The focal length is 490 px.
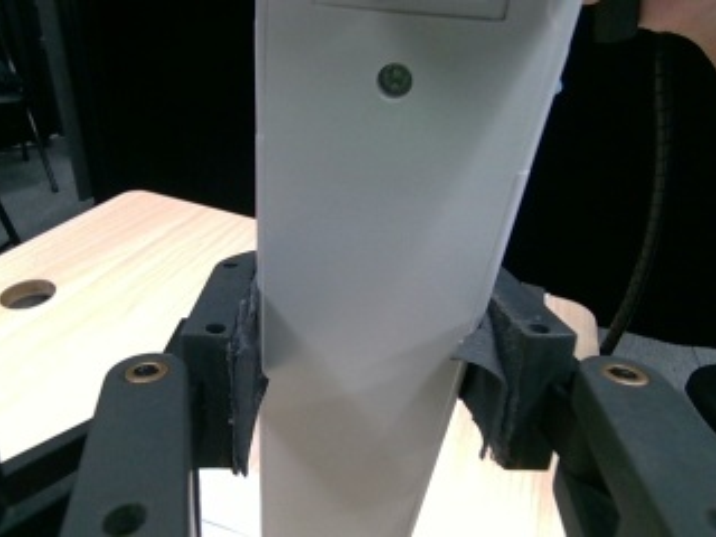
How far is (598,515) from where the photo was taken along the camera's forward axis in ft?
0.22

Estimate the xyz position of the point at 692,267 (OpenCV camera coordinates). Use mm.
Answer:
(790, -3, 1220)

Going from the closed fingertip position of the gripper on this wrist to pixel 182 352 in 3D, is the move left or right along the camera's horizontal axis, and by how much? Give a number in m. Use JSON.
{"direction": "left", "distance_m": 0.028}

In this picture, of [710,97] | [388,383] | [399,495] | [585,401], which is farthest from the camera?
[710,97]

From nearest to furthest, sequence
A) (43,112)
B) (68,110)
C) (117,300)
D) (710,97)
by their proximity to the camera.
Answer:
(117,300)
(710,97)
(68,110)
(43,112)

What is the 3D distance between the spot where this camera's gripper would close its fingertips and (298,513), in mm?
66

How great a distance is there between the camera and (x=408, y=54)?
0.07m

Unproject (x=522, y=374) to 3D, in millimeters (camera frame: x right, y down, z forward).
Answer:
(26, 17, 81)

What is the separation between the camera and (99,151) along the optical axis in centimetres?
143.7

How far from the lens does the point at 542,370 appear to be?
8.1cm

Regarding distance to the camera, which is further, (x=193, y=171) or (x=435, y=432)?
(x=193, y=171)

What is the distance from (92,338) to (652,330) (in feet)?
4.50

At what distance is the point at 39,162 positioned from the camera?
2.09 meters

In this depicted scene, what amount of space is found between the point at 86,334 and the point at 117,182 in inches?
49.98

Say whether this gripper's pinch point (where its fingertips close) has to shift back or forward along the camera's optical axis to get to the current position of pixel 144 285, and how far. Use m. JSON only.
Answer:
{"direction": "forward", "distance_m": 0.358}

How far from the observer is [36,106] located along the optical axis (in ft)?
6.73

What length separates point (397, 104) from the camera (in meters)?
0.07

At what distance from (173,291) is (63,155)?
2.15 m

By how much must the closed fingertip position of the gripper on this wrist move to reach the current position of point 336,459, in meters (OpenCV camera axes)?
(-0.005, 0.038, 0.001)

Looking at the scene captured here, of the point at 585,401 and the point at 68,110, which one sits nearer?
the point at 585,401

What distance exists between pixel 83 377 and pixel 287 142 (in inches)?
14.58

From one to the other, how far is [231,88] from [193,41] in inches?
5.88

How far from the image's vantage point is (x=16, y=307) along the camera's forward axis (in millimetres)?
425

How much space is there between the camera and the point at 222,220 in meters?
0.60

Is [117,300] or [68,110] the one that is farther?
[68,110]

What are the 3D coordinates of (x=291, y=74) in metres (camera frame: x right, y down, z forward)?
(-0.010, -0.028, 0.069)

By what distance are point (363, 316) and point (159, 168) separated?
1508 millimetres
